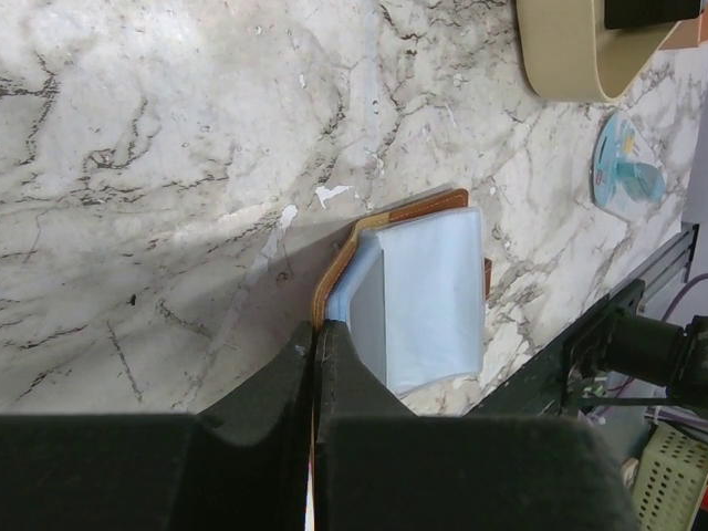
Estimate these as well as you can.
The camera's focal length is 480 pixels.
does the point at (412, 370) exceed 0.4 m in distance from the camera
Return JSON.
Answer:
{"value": false}
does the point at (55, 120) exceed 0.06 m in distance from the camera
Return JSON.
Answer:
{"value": true}
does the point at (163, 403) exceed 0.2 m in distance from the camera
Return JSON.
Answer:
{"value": false}
